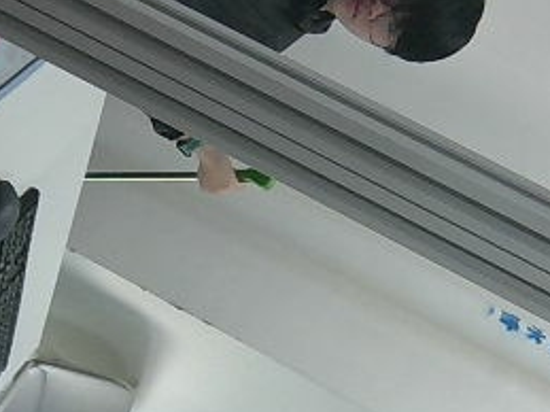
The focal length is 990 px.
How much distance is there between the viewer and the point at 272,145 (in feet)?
1.83

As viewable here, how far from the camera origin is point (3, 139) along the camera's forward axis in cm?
119.6

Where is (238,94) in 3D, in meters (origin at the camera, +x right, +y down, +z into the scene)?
(-0.020, -0.061, 0.548)

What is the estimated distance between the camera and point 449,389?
2569 millimetres

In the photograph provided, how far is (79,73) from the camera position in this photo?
1.918ft

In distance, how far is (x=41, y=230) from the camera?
1531 millimetres

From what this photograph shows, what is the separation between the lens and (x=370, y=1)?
5.592 feet

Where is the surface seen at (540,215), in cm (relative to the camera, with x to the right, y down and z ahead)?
(14.0, 0.5, 53.1)

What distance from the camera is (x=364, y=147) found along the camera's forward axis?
1.765ft

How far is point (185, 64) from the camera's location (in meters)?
0.55

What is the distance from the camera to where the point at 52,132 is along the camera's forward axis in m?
1.35

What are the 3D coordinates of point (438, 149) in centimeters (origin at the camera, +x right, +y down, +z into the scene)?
(8.8, -3.0, 53.8)

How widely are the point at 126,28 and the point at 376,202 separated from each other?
17.1 centimetres
